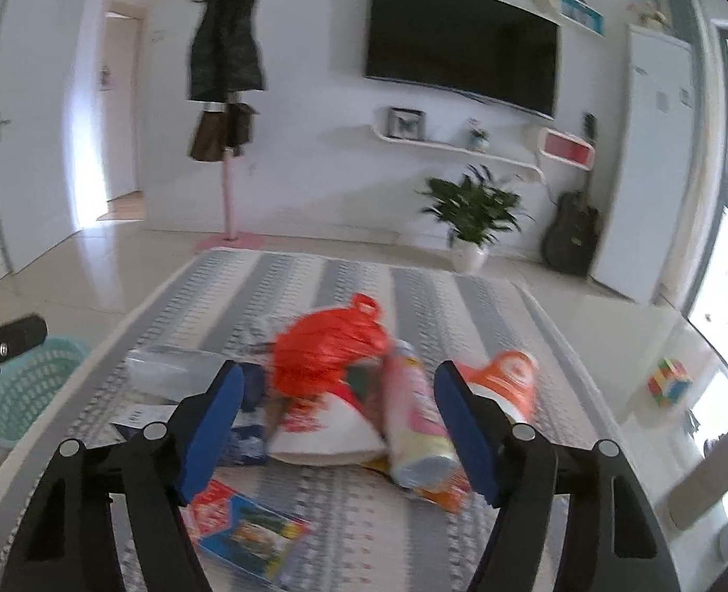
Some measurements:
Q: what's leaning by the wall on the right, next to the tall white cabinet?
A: a black guitar or guitar case
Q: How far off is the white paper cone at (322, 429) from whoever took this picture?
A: approximately 24.8 cm
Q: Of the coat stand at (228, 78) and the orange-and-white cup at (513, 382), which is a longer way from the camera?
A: the coat stand
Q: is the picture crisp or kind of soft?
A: kind of soft and grainy
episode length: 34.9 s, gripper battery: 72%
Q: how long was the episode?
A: the episode was 34.9 seconds long.
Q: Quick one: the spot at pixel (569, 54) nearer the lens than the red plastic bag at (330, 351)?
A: nope
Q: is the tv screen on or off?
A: off, it's dark
